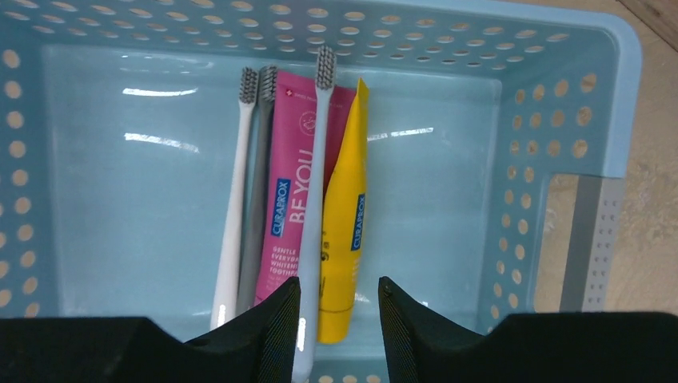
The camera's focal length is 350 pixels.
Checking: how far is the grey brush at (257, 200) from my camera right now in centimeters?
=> 20.3
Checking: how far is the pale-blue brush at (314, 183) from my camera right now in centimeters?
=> 18.5
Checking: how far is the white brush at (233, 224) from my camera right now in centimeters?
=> 20.7
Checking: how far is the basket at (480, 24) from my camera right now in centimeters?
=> 14.0
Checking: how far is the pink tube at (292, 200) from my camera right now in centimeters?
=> 18.9
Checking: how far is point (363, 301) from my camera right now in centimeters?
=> 22.9
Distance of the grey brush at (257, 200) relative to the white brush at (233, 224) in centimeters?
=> 2.1
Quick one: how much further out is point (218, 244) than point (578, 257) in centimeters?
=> 5.7
